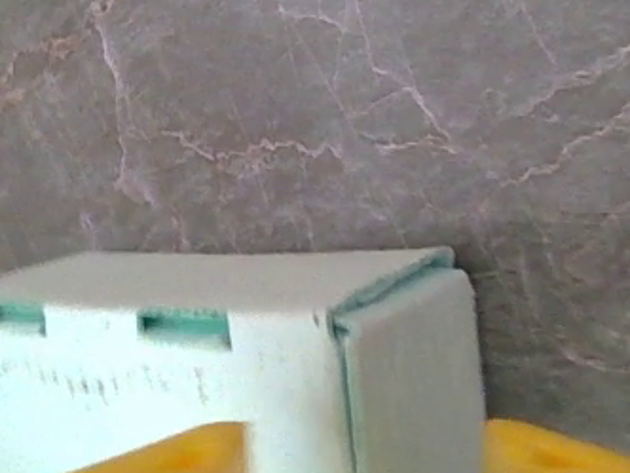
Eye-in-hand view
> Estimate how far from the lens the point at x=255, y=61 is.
15.2 cm
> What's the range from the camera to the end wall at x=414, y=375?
11.3 cm
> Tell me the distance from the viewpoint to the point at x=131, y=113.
17.7 cm
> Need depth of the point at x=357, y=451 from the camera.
10.2 cm
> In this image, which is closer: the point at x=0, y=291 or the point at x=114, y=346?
the point at x=114, y=346
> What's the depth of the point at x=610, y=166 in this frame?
11.3 cm
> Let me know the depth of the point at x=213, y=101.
16.1 cm
